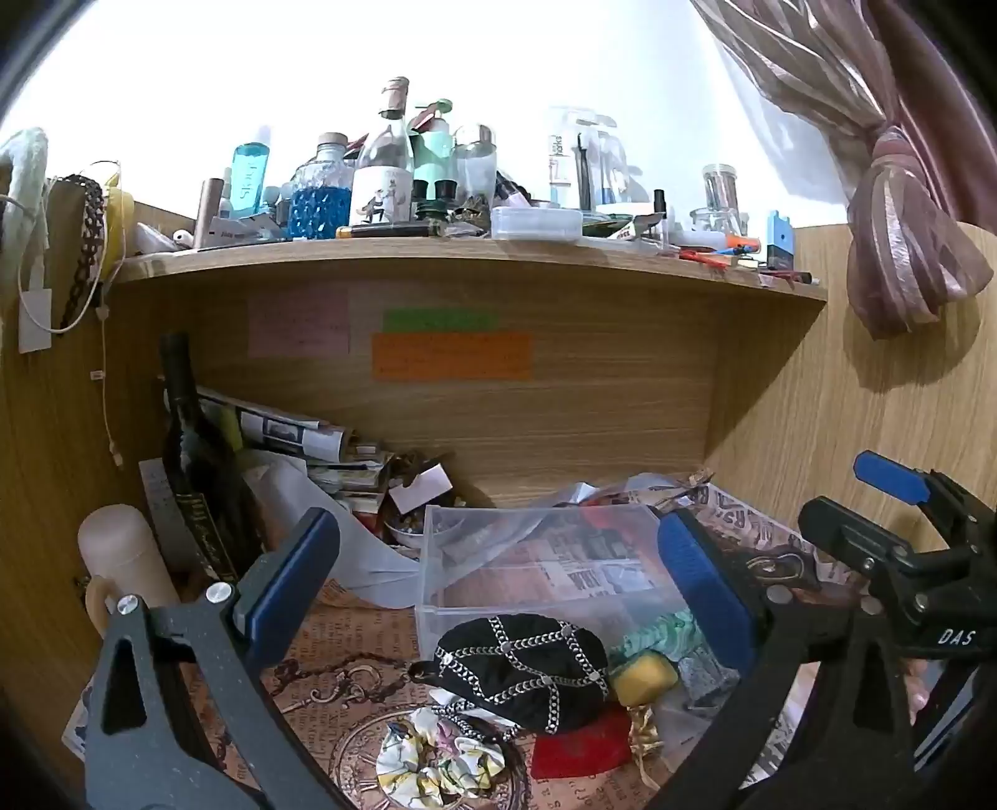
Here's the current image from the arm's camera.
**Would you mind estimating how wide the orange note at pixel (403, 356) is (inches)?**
2.4

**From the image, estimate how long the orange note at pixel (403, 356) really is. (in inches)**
8.2

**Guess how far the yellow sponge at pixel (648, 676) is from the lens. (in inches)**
7.9

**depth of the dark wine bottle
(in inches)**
10.1

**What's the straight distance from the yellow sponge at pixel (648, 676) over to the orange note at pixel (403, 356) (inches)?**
17.2

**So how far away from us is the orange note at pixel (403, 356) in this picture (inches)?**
18.8

